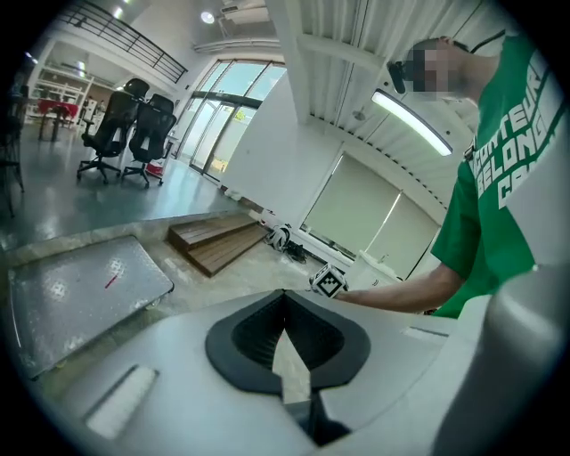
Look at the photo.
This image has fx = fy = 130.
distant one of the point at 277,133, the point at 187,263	point at 277,133
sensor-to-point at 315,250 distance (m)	3.1
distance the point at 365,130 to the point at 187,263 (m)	3.5
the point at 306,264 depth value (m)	2.7
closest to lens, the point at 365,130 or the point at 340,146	point at 365,130
